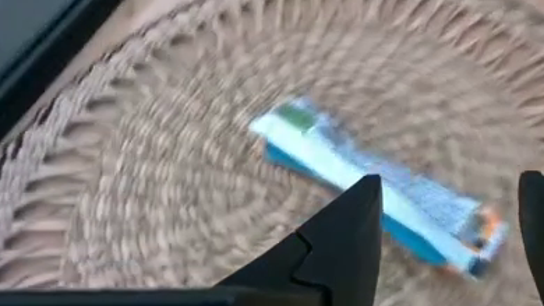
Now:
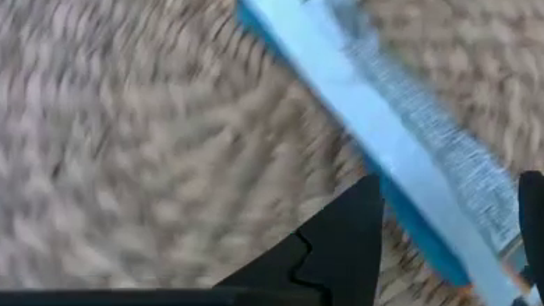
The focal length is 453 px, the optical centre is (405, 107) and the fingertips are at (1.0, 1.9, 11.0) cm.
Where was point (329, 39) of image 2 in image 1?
[324, 148]
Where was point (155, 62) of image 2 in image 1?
[226, 199]
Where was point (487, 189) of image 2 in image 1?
[440, 202]
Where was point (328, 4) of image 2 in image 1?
[317, 130]
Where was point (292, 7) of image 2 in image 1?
[298, 139]
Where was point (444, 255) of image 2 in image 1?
[423, 247]
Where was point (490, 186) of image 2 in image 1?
[441, 200]
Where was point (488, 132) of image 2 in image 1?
[442, 176]
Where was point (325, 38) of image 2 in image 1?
[321, 148]
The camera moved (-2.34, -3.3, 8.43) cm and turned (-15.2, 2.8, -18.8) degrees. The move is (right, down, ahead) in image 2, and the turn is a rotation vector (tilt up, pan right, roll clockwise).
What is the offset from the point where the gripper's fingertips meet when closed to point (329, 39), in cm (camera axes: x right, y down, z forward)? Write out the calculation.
In image 1: (324, 148)
Lens distortion: small
Corrected for the turn = (324, 148) rotated by (15.2, -2.8, 18.8) degrees = (310, -4)
Parallax in y = -4 − 39 = -43 px
Pixels from centre = -4 − 107 = -111 px
Depth = (focal length × move down − pixels from centre × move ahead) / parallax = (453 × (-3.3) − (-111) × 8.43) / (-43) = (-1494.9 − (-935.73)) / (-43) = -559.17 / (-43) = 13.0 cm
Right of the camera = (x − centre x) × depth / focal length = (329 − 405) × 13.0 / 453 = -2.2 cm
Down from the camera = (y − centre y) × depth / focal length = (39 − 107) × 13.0 / 453 = -2.0 cm
From the fingertips = (right, down, depth) − fingertips = (-2.2, -2.0, 13.0) − (1.0, 1.9, 11.0) = (-3.2, -3.9, 2.0) cm
Between the fingers? no
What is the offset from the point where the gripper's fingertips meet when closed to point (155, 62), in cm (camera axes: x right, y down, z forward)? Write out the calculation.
In image 1: (226, 199)
Lens distortion: small
Corrected for the turn = (226, 199) rotated by (15.2, -2.8, 18.8) degrees = (199, 13)
Parallax in y = 13 − 62 = -49 px
Pixels from centre = 13 − 107 = -94 px
Depth = (focal length × move down − pixels from centre × move ahead) / parallax = (453 × (-3.3) − (-94) × 8.43) / (-49) = (-1494.9 − (-792.42)) / (-49) = -702.48 / (-49) = 14.3 cm
Right of the camera = (x − centre x) × depth / focal length = (155 − 405) × 14.3 / 453 = -7.9 cm
Down from the camera = (y − centre y) × depth / focal length = (62 − 107) × 14.3 / 453 = -1.4 cm
From the fingertips = (right, down, depth) − fingertips = (-7.9, -1.4, 14.3) − (1.0, 1.9, 11.0) = (-8.9, -3.3, 3.3) cm
Between the fingers? no
